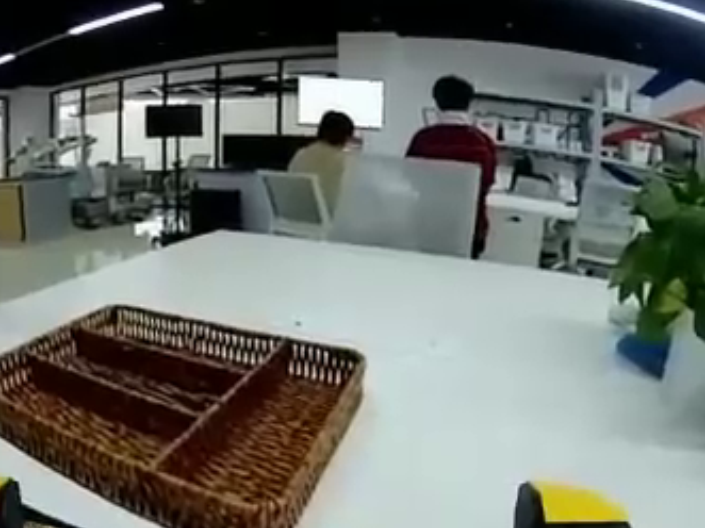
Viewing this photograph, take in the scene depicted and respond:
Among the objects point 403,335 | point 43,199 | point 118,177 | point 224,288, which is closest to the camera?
point 403,335

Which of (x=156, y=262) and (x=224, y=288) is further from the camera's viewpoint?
(x=156, y=262)

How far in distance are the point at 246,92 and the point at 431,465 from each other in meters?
5.212

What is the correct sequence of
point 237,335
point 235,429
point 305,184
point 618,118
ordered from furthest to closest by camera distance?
point 618,118 → point 305,184 → point 237,335 → point 235,429

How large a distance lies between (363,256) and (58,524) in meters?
0.950

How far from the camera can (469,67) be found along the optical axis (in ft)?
13.928

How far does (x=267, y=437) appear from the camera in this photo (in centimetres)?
38.4

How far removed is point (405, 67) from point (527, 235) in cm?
258.6

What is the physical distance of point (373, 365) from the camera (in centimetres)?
56.0

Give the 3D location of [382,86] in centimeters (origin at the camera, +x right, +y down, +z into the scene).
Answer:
(23.0, -115.3, 278.3)

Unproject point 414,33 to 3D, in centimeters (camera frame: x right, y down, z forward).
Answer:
(74.4, -241.2, 428.3)

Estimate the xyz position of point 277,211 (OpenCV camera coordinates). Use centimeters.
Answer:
(-40.6, -29.1, 245.6)

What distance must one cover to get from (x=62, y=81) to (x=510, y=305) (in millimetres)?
5856

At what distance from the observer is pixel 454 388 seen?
0.518 metres

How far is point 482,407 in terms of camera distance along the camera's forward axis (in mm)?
479

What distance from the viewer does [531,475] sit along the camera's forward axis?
1.197 ft

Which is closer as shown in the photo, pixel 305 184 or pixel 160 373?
pixel 160 373

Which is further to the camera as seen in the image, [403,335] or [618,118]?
[618,118]

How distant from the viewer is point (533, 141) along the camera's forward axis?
13.034 feet

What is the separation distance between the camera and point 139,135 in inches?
189.95

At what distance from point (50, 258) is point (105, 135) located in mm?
2016

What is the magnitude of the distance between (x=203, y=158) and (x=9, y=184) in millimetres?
2267

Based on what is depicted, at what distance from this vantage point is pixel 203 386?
43.3 centimetres
